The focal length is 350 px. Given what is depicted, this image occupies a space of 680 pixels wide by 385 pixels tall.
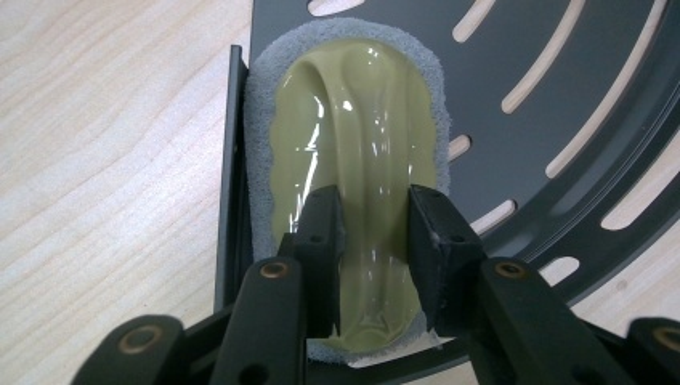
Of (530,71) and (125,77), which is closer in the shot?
(125,77)

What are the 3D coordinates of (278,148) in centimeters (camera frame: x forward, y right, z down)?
(10.3, -1.8, -1.3)

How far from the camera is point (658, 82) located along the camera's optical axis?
171 millimetres

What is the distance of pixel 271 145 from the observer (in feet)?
0.35

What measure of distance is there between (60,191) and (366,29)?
139 millimetres

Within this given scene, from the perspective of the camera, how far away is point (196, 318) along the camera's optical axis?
158mm

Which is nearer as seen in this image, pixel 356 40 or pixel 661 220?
pixel 356 40

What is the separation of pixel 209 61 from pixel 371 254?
0.11 m

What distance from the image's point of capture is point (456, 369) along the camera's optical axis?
0.18m

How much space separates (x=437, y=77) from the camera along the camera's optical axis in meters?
0.12

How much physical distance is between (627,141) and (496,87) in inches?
2.99

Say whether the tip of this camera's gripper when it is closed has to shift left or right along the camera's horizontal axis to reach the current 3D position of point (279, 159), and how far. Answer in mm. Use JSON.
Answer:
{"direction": "left", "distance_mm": 28}

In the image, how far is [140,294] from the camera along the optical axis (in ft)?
0.50

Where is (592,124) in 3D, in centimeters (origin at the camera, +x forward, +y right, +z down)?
(17.0, 12.6, -3.3)

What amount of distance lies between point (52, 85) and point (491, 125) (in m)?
0.19

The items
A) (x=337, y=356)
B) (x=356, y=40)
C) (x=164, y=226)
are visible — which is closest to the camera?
(x=356, y=40)

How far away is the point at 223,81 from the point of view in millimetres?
146

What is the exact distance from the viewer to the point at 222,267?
111mm

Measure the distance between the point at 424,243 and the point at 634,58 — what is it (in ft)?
0.56

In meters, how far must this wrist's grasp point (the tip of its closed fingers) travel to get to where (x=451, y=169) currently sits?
0.07

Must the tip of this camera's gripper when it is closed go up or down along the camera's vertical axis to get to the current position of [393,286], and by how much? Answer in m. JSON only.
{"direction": "down", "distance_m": 0.021}

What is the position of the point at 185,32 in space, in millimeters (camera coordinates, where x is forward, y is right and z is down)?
(141, -63, -65)

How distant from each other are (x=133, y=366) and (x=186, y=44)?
0.426 feet

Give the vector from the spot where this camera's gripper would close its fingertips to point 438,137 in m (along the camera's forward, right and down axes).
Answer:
(0.010, 0.025, -0.026)

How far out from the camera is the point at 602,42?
0.17 meters

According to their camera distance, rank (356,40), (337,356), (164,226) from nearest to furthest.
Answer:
(356,40), (337,356), (164,226)

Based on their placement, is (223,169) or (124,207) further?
(124,207)
